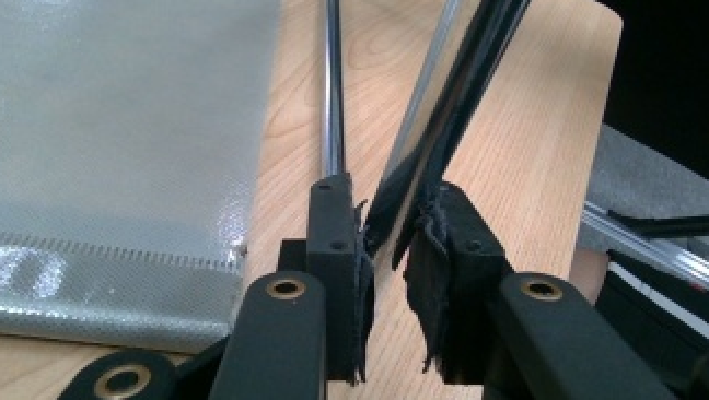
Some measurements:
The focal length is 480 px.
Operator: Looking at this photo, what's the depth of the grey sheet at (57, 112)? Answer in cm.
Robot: Maybe 17.0cm.
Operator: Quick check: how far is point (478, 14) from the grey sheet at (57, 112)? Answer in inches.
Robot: 6.3in
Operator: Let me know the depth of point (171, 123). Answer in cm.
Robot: Looks like 18.2cm.
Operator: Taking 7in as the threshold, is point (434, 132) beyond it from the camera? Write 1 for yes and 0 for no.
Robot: 0
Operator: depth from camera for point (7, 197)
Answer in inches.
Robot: The depth is 5.5in.
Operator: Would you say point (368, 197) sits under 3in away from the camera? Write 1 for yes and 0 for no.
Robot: 0
